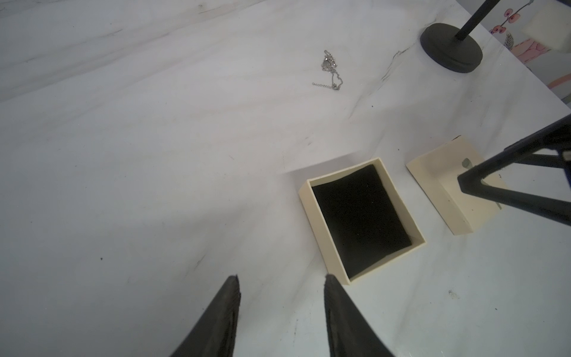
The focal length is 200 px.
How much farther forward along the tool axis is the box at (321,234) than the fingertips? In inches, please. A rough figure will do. The box at (321,234): 3 inches.
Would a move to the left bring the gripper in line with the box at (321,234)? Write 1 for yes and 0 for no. 0
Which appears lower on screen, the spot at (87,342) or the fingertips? In the photo, the spot at (87,342) appears lower than the fingertips.
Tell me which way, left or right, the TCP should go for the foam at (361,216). For the foam at (361,216), it's right.
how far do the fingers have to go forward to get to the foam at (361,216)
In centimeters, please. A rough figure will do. Estimated 9 centimeters.
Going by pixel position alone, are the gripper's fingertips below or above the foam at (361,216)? In the image, the gripper's fingertips are below the foam at (361,216).
